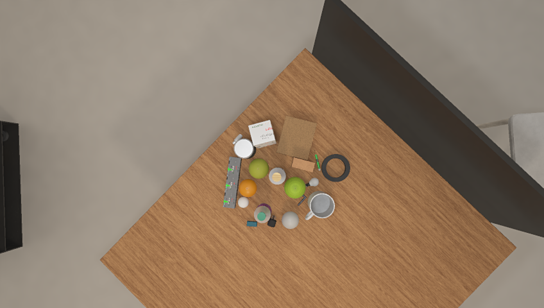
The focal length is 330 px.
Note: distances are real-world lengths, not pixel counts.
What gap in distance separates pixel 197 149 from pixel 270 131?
1.149 m

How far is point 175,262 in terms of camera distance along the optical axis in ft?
4.362

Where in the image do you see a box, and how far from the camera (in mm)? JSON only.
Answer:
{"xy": [262, 134], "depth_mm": 1130}

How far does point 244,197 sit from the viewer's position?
51.19 inches

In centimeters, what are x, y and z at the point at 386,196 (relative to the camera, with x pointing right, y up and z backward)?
(44.8, -16.7, -130.6)

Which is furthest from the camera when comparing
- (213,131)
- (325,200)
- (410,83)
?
(213,131)

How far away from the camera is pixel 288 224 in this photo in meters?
1.254

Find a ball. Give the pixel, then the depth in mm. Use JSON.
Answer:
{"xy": [290, 220], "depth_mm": 1252}

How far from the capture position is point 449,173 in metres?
1.457

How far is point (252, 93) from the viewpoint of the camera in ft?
7.123

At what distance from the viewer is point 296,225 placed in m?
1.264

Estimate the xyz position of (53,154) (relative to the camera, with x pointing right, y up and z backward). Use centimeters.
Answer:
(-144.4, -0.6, -220.8)

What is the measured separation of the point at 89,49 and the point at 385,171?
2.043m

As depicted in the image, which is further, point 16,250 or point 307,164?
point 16,250

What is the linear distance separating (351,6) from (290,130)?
1305 mm

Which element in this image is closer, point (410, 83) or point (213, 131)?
point (410, 83)

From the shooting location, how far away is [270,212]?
122.7 centimetres

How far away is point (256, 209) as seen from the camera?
1.216 meters

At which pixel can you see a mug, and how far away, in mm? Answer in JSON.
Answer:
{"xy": [320, 205], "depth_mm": 1311}

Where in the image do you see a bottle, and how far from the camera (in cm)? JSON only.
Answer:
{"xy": [262, 213], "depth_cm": 117.5}

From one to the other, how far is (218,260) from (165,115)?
1.201 meters
